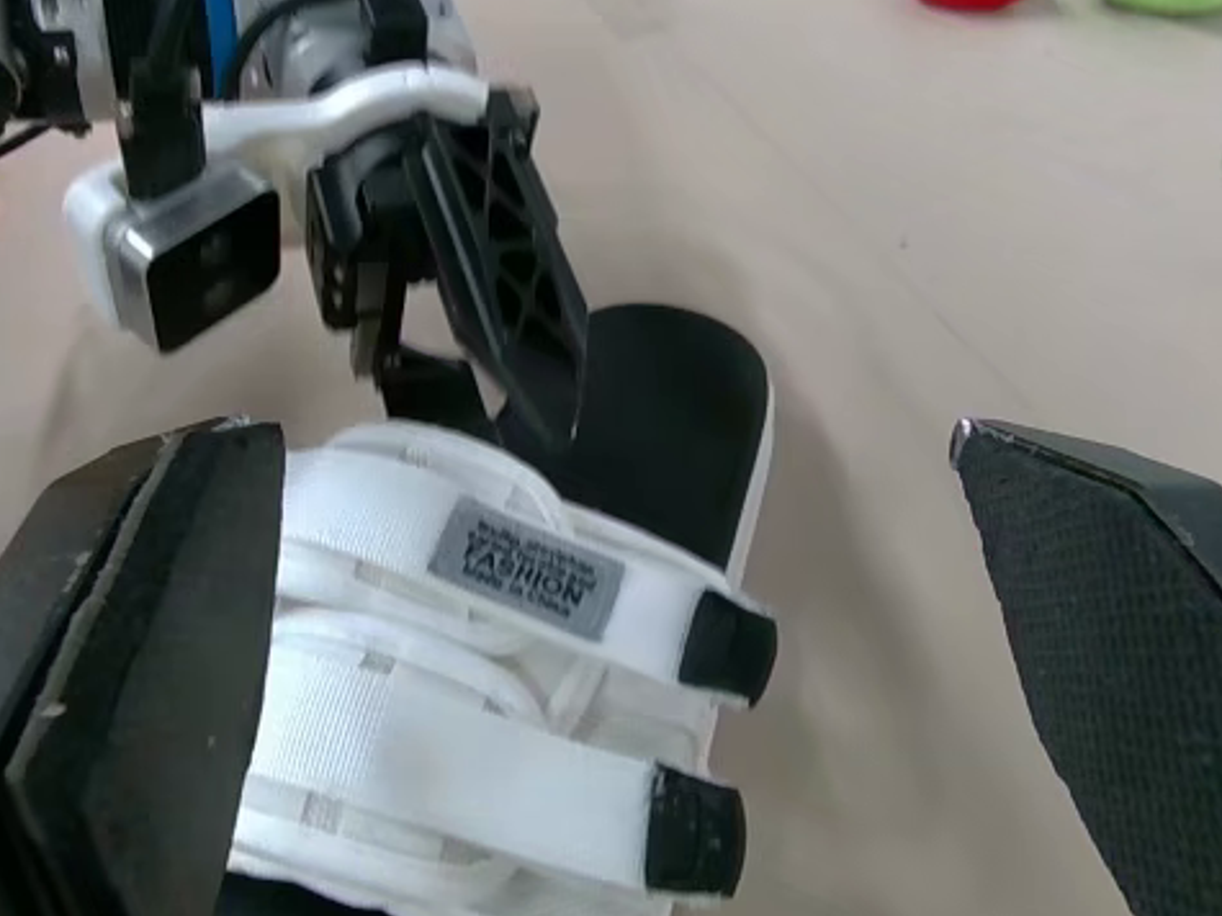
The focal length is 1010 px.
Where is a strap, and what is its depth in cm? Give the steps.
Location: (369, 737)
Edges: (479, 846), (518, 721)
Span in pixels = √((518 - 479)² + (846 - 721)²) = 131 px
Physical span ≈ 2.3 cm
Distance = focal length × physical span / span in pixels = 1010 × 2.3 / 131 = 17.7 cm
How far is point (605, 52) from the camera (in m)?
0.57
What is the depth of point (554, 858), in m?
0.18
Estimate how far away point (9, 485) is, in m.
0.35
